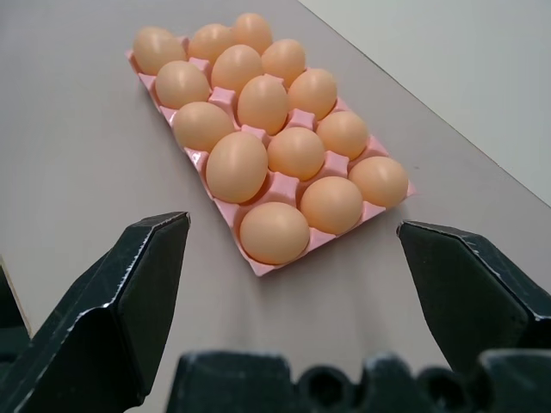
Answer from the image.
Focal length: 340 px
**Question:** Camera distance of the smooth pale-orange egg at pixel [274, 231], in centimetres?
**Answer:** 19.8

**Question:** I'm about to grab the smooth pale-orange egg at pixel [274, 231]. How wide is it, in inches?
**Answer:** 1.6

